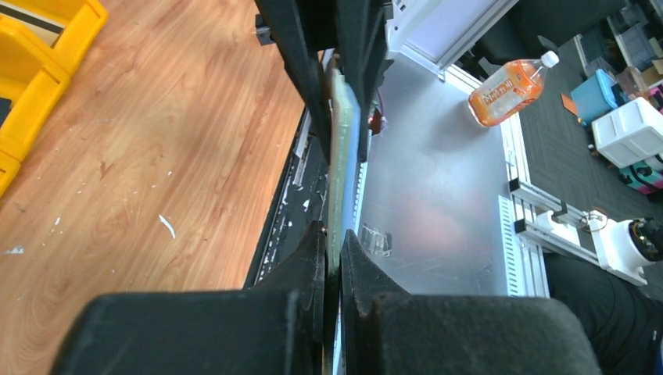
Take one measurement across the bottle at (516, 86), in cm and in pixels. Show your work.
Physical span ≈ 10.4 cm
Endpoints: (502, 66), (528, 104)
Span in pixels = sqrt((528 - 502)^2 + (104 - 66)^2) = 46 px
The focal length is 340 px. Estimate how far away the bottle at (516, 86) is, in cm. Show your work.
Distance = focal length * physical span / span in pixels = 340 * 10.4 / 46 = 76.9 cm
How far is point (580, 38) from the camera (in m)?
4.43
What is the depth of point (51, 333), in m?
0.32
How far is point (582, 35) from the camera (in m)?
4.41
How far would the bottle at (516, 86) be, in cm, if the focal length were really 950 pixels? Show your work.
Distance = focal length * physical span / span in pixels = 950 * 10.4 / 46 = 214.8 cm
